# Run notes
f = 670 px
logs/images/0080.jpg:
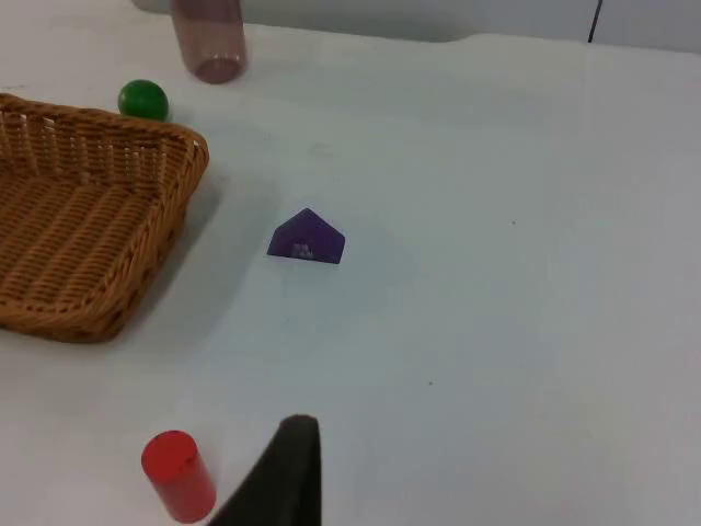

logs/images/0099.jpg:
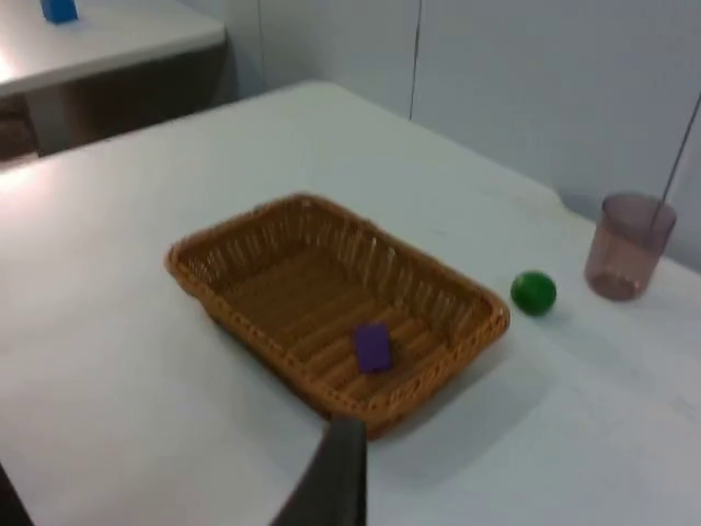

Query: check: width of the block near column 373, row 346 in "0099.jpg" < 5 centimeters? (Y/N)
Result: Y
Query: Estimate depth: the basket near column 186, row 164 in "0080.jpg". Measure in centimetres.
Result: I'd say 49.5 centimeters.
